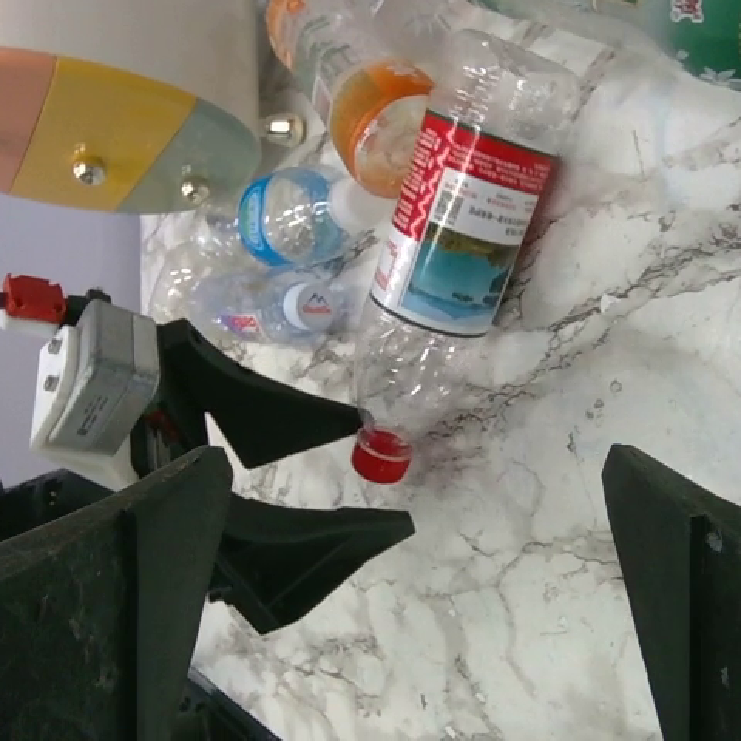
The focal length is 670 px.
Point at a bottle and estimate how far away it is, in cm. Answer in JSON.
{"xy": [504, 101], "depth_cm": 30.2}
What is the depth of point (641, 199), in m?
0.281
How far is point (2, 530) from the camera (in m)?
0.264
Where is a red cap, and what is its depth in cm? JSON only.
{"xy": [382, 454], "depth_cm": 37.0}
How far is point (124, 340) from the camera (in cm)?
23.6
